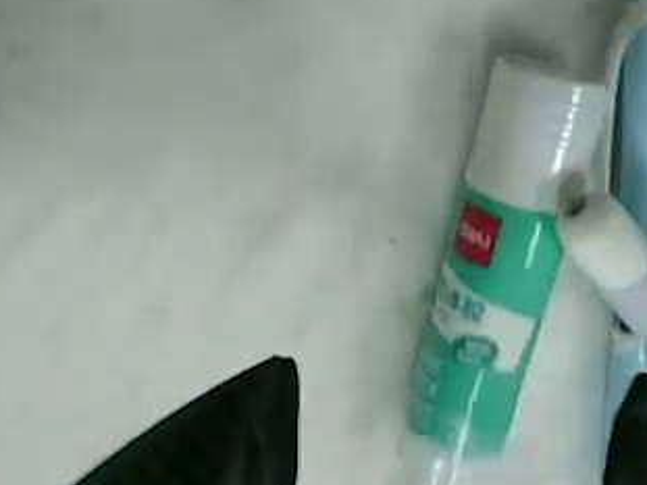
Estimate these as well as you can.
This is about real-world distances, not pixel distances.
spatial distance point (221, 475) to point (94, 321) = 8.2 centimetres
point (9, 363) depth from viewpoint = 18.7 centimetres
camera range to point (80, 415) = 19.2 centimetres
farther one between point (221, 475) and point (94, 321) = Point (94, 321)
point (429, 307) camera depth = 18.7 centimetres
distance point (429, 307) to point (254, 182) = 4.3 centimetres
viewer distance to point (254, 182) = 17.7 centimetres
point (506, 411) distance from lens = 18.0 centimetres
